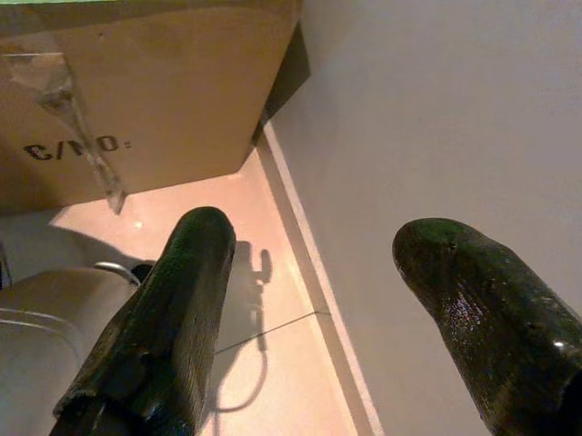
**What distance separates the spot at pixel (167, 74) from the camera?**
~42 centimetres

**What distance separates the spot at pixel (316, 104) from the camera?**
~60 centimetres

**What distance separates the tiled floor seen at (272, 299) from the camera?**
~75 centimetres

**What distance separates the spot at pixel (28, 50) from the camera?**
~33 centimetres

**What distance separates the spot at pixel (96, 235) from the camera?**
~70 centimetres

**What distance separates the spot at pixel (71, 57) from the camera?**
~35 centimetres

